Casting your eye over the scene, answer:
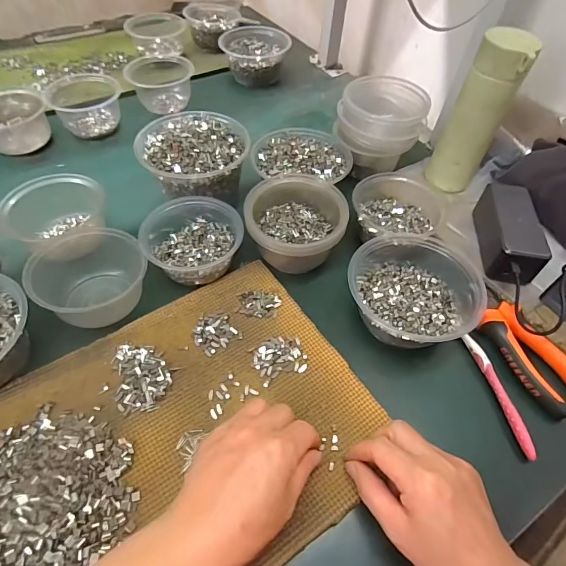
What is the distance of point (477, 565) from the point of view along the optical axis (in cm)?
24.4

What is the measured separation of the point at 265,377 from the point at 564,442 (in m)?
0.29

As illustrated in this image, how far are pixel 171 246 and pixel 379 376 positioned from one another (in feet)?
0.91

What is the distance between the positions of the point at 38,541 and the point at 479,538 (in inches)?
12.27

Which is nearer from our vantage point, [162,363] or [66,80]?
[162,363]

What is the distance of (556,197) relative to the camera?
0.49 meters

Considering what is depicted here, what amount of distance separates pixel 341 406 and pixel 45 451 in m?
0.26

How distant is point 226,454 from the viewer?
10.09 inches

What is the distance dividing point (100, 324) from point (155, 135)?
25.7 cm

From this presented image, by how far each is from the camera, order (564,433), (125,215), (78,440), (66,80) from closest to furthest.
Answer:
(78,440), (564,433), (125,215), (66,80)

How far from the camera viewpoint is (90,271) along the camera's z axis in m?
0.44

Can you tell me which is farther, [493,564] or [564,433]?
[564,433]

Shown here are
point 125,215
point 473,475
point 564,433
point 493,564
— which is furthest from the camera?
point 125,215

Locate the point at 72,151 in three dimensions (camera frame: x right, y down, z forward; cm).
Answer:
(-33.3, -20.7, 60.2)

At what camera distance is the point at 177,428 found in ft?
1.14

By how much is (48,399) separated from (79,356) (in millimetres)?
47

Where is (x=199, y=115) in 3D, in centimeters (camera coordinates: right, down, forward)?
(-11.5, -23.0, 52.6)

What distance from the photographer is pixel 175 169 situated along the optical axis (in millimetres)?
467

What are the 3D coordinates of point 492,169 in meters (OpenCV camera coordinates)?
(0.310, -0.168, 0.564)

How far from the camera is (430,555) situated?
0.833ft

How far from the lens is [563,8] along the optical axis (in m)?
0.51

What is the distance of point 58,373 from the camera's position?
1.232 feet
